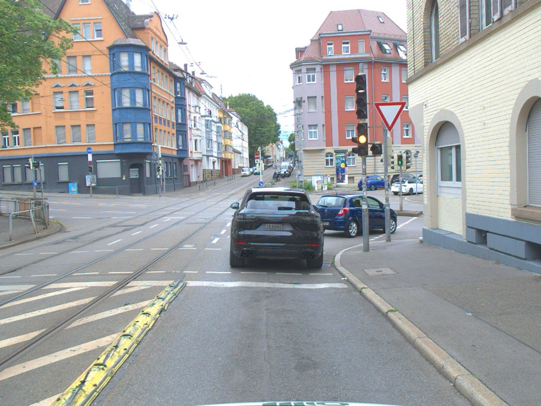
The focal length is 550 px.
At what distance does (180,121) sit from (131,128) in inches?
730

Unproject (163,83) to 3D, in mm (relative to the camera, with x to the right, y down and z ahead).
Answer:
(-13070, -13945, 66702)

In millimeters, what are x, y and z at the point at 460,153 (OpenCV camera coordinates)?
(4609, -1138, 13212)

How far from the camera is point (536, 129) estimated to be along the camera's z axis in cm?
925

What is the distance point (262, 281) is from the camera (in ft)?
32.4

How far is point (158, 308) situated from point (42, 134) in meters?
55.0

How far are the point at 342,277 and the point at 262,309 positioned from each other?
3.43 m

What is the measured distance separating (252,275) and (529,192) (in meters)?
5.22

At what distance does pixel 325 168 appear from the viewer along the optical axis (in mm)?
68081

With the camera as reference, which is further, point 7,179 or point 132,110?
point 7,179

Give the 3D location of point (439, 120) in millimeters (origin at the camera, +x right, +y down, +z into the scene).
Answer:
(4228, -1955, 13574)

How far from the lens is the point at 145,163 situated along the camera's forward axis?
190 ft

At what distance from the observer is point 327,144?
67876mm

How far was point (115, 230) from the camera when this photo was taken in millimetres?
21803

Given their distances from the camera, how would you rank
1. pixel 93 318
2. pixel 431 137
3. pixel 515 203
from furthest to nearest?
pixel 431 137 > pixel 515 203 > pixel 93 318

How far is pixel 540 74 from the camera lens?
8674 millimetres

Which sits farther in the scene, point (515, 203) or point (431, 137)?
point (431, 137)

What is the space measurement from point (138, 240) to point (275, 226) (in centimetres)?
830

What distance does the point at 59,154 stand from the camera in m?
56.2

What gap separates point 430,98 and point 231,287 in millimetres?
7995

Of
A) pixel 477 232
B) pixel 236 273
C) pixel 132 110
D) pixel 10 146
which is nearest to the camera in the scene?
pixel 236 273

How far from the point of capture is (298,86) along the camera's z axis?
6789 centimetres

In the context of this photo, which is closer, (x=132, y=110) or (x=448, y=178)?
(x=448, y=178)
